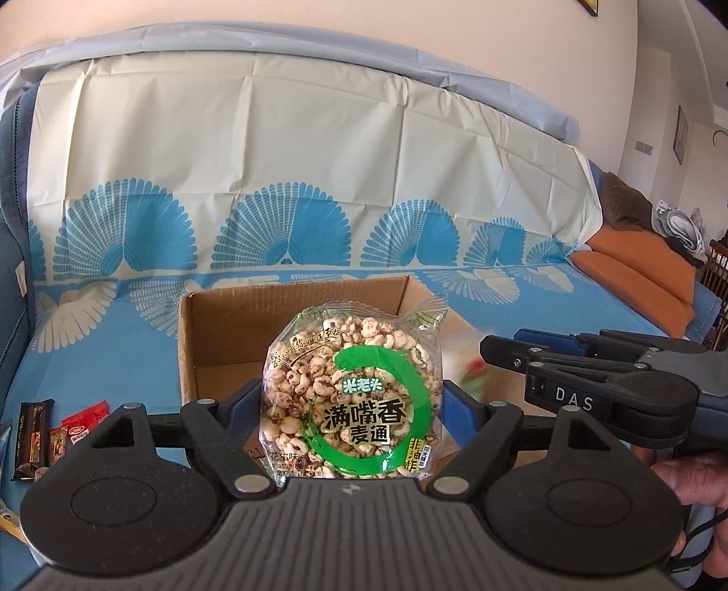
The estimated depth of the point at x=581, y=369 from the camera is 13.3 cm.
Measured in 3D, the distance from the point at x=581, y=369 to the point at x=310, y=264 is 55.9 cm.
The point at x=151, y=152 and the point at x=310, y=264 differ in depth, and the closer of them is the point at x=151, y=152.
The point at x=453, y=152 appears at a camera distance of 71.2 cm.
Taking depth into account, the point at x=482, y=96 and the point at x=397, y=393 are 89.9 cm apart.
